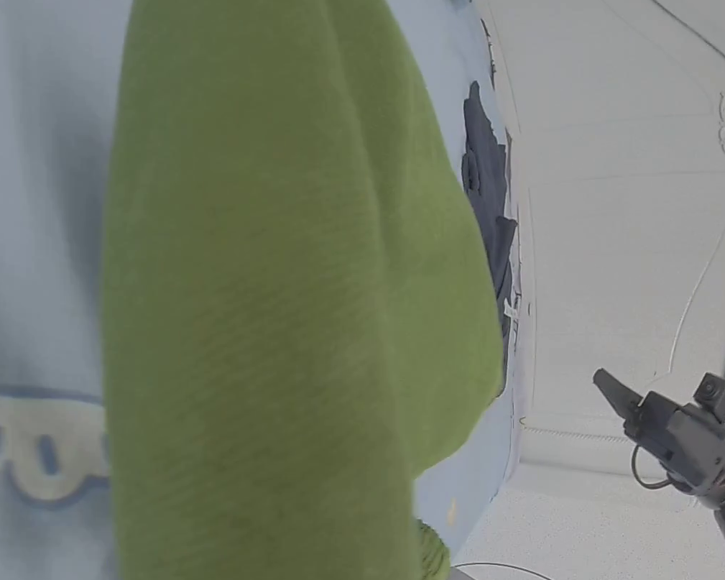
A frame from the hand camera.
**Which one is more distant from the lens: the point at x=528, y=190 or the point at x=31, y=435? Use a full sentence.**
Of the point at x=528, y=190 and the point at x=31, y=435, the more remote from the camera is the point at x=528, y=190.

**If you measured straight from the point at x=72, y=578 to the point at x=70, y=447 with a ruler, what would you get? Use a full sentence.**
The point at x=70, y=447 lies at a distance from the point at x=72, y=578 of about 1.8 inches.

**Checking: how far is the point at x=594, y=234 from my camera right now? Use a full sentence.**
Looking through the camera, the point at x=594, y=234 is about 30.5 inches away.

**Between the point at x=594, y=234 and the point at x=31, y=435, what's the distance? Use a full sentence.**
Between the point at x=594, y=234 and the point at x=31, y=435, the distance is 36.8 inches.

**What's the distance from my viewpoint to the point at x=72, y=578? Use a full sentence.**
In this image, the depth of the point at x=72, y=578 is roughly 2.8 inches.

